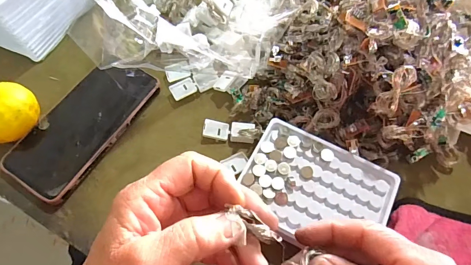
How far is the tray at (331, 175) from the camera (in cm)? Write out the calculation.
Opposite edges: (248, 159), (386, 224)
Actual span ≈ 13.7 cm
Span in pixels = sqrt((386 - 248)^2 + (224 - 159)^2) = 153 px
Focal length ≈ 340 px
Distance = focal length * actual span / span in pixels = 340 * 13.7 / 153 = 30.4 cm
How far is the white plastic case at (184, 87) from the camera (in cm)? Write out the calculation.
Opposite edges: (171, 94), (195, 83)
Actual span ≈ 2.9 cm
Span in pixels = sqrt((195 - 171)^2 + (94 - 83)^2) = 26 px
Distance = focal length * actual span / span in pixels = 340 * 2.9 / 26 = 37.9 cm
